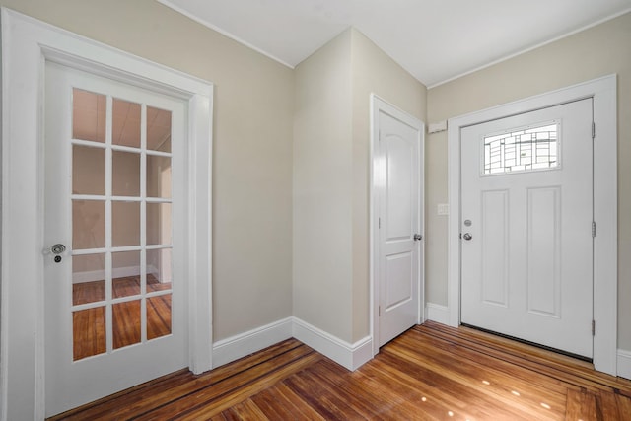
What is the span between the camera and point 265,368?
1.96 meters

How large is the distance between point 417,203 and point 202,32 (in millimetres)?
2403

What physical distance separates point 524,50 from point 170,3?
2.83m

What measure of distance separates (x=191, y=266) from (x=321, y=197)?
1134 mm

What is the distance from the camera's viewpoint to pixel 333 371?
193 centimetres

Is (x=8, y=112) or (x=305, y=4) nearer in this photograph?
(x=8, y=112)

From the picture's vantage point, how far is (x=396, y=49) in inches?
90.0

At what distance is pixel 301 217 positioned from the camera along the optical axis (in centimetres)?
241

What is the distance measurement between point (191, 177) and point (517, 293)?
9.52 ft

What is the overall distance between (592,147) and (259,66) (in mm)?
2711

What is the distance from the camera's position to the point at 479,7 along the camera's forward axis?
180 cm

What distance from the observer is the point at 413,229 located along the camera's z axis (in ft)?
8.74

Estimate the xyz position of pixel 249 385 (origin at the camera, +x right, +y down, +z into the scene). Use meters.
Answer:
(-0.44, 1.18, 1.76)

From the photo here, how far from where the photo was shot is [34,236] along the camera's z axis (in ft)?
4.47

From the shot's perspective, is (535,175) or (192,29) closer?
(192,29)

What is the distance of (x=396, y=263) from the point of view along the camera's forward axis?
8.00 feet

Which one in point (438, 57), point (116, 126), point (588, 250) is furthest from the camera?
point (438, 57)

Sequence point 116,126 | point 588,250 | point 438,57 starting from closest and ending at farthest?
point 116,126
point 588,250
point 438,57

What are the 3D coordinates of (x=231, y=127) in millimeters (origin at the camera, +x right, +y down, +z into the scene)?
(-671, -659, 2074)

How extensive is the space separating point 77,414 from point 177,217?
1237 mm

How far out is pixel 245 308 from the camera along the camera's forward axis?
2.15 metres

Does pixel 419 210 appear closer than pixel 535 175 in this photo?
No

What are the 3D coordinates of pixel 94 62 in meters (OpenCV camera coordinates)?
(-1.28, -0.86, 1.51)
